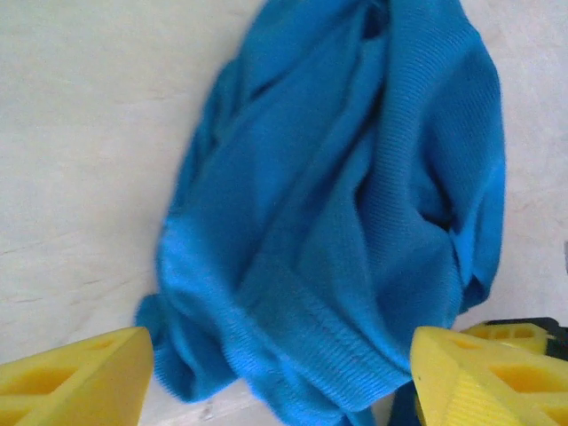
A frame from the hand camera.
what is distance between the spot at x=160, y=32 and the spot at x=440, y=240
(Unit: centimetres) Best guess: 17.6 centimetres.
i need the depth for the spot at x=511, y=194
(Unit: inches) It's 11.4 inches away.
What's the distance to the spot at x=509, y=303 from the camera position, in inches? Estimated at 11.0 inches.
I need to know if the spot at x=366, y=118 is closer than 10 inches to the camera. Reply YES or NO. YES
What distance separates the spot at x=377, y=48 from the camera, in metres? Depth: 0.145 metres.
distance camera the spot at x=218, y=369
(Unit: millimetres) 164 millimetres, roughly.
